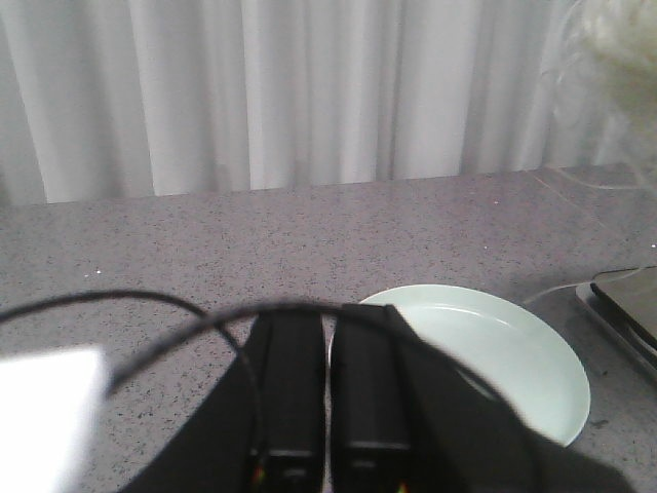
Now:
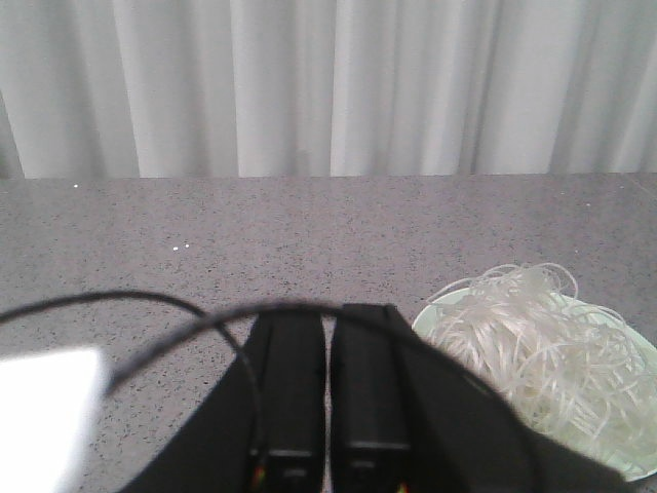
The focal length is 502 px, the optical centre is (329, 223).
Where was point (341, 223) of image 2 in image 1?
[262, 236]
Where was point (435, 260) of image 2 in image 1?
[355, 266]
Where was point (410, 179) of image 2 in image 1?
[330, 187]
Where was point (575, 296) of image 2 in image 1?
[485, 290]
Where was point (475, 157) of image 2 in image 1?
[391, 163]
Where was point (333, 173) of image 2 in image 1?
[253, 186]
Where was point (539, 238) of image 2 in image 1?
[452, 237]
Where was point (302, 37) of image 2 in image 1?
[210, 51]
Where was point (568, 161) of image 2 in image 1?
[476, 162]
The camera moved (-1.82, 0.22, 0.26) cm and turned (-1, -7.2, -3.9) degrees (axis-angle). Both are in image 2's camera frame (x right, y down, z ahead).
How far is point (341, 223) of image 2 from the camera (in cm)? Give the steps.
Match in image 1: (262, 236)
Lens distortion: small
With the camera's turn undone = (262, 236) rotated by (1, 7.2, 3.9) degrees = (325, 225)
Disparity in x = 325 − 341 = -16 px
Pixels from centre = 325 − 329 = -4 px
Depth = (focal length × move right − pixels from centre × move ahead) ÷ disparity = (502 × (-1.82) − (-4) × 0.26) ÷ (-16) = (-913.64 − (-1.04)) ÷ (-16) = -912.6 ÷ (-16) = 57.0 cm
